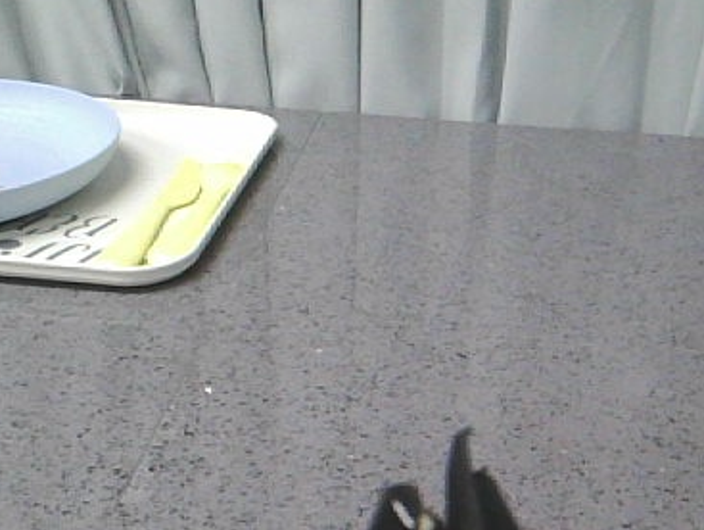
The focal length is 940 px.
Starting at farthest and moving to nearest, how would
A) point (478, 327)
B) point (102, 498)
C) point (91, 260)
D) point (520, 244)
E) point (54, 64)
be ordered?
point (54, 64) → point (520, 244) → point (91, 260) → point (478, 327) → point (102, 498)

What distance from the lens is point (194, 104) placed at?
784 millimetres

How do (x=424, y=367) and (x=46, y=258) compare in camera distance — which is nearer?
(x=424, y=367)

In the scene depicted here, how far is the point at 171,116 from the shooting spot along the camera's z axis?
0.72 metres

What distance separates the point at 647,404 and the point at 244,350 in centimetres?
18.5

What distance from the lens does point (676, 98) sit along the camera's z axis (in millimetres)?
733

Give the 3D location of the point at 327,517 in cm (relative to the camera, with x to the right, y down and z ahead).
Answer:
(-0.9, 9.2, 34.3)

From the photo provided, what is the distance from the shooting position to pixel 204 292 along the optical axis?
493 millimetres

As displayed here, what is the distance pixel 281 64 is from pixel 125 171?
187mm

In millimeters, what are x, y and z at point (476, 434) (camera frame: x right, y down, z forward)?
(52, 71, 389)

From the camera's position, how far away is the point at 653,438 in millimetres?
387

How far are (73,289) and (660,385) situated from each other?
11.57 inches

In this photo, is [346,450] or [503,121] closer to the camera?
[346,450]

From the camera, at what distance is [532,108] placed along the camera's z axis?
29.47 inches

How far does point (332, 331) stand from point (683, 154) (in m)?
0.37

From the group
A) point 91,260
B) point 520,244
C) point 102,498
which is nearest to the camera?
point 102,498

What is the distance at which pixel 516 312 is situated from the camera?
0.48m

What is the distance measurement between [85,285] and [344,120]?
31.1 cm

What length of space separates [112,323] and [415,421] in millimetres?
160

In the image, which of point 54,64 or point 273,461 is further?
point 54,64

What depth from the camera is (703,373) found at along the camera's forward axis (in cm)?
43.2

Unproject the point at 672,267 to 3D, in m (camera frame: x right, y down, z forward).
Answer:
(0.184, 0.002, 0.531)

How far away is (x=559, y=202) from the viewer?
2.017 ft
